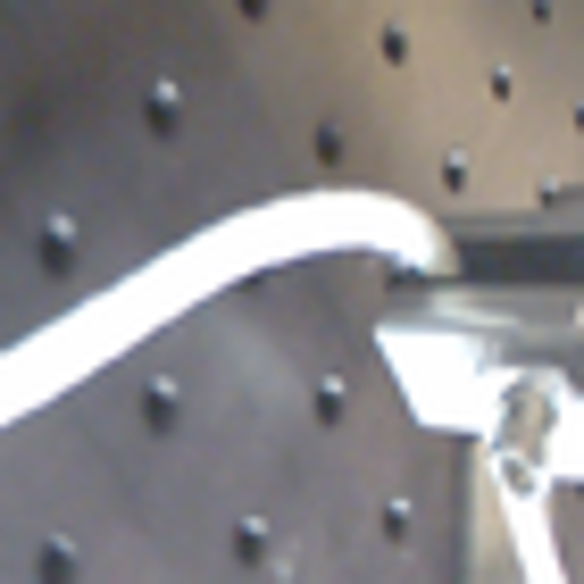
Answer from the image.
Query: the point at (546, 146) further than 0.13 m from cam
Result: Yes.
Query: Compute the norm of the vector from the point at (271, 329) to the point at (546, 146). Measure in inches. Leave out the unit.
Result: 3.5
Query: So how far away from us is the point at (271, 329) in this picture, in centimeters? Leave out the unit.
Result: 14.7
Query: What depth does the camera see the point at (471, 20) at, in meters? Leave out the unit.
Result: 0.186
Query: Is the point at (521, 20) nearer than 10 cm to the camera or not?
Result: No.
